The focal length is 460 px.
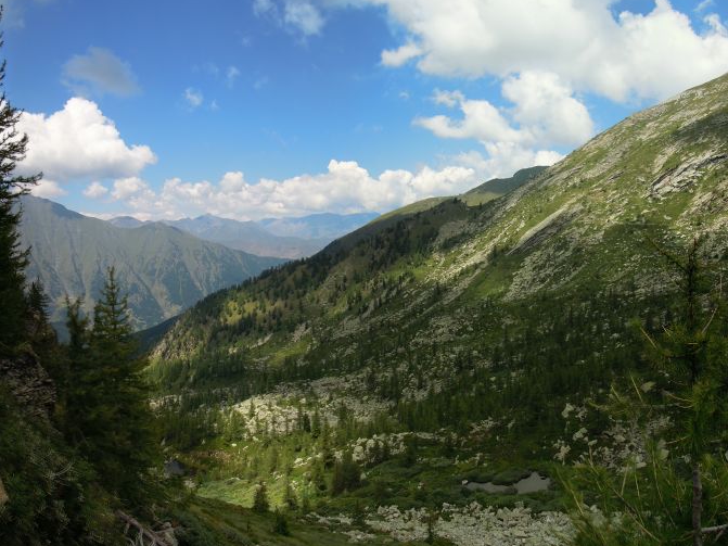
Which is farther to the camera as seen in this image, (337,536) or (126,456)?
(337,536)

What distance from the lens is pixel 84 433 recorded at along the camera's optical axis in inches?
966

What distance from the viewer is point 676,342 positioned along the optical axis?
412 inches

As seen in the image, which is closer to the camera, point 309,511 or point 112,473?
point 112,473

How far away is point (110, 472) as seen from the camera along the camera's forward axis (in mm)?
24024

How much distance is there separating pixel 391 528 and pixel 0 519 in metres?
47.2

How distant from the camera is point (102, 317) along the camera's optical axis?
97.5 feet

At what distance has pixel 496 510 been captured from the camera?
5199cm

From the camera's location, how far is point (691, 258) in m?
10.8

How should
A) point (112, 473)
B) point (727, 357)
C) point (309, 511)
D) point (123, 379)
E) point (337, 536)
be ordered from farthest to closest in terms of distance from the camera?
point (309, 511) > point (337, 536) > point (123, 379) > point (112, 473) > point (727, 357)

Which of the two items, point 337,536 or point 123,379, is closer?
point 123,379

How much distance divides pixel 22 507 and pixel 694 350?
1797cm

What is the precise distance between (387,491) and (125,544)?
5473 centimetres

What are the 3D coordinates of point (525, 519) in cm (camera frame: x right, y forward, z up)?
(1629, 4690, -2496)

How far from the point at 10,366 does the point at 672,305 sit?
2691cm

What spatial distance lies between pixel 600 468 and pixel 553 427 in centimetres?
6831

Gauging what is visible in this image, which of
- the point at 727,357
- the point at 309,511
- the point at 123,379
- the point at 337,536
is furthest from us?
the point at 309,511

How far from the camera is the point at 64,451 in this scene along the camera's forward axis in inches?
803

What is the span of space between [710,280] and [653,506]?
582cm

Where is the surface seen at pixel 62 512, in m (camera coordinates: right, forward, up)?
(-10.22, 15.02, -8.11)

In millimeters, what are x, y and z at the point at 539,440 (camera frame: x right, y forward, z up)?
(27005, 71629, -25805)

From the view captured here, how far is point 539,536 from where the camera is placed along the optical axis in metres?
41.6

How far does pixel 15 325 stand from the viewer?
69.6 ft
